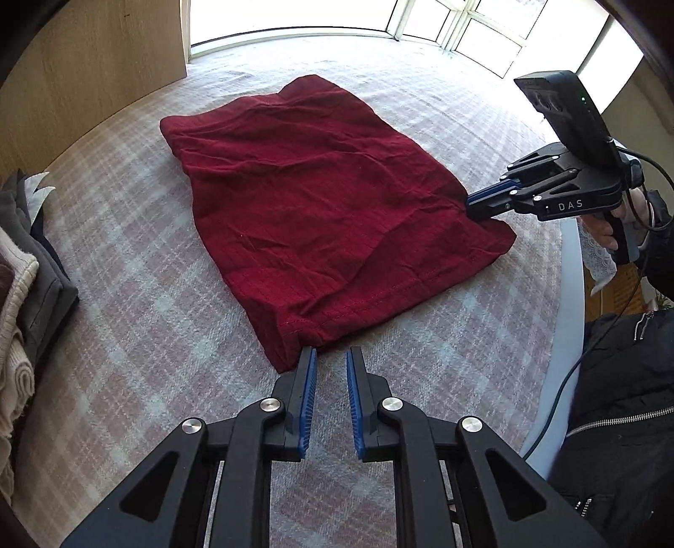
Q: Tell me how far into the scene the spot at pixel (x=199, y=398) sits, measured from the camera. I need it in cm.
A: About 11.5 cm
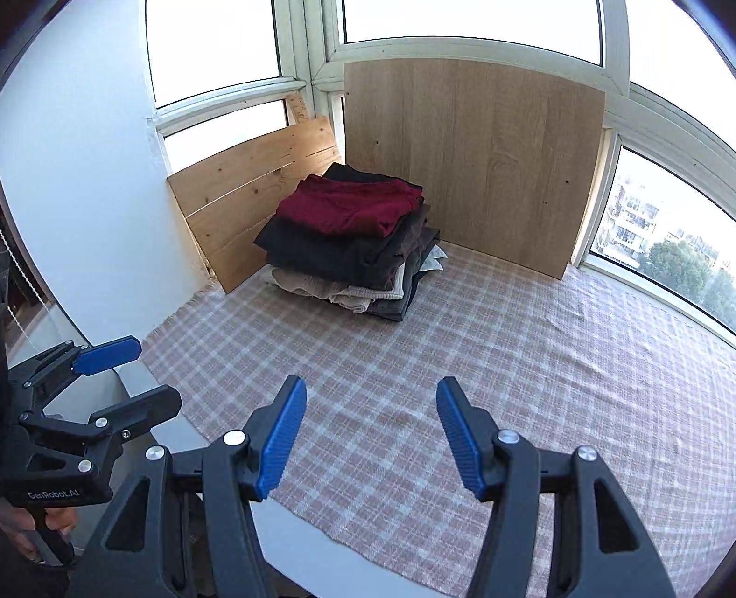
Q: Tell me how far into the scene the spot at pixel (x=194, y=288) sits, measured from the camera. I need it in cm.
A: About 54.4 cm
